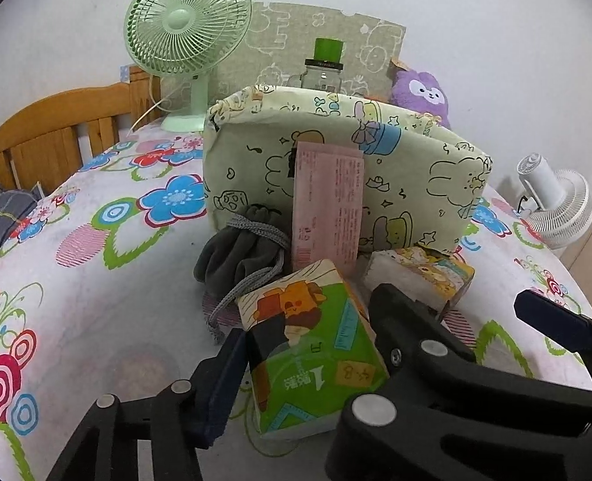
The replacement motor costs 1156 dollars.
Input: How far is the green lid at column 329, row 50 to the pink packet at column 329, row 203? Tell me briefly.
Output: Straight line: 42.1 cm.
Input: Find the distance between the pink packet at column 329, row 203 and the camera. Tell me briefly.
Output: Looks like 15.3 cm.
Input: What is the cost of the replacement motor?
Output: 1156 dollars
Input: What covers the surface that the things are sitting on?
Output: A white cloth with colourful flowers
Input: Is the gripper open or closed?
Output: The gripper looks open, with its jaws spread apart around a pack.
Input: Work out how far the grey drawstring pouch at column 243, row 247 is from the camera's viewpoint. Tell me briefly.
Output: Around 14.9 cm.
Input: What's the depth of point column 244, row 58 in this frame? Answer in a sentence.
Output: That's 52.1 cm.
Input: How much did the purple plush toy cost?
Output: Can't tell from the photo
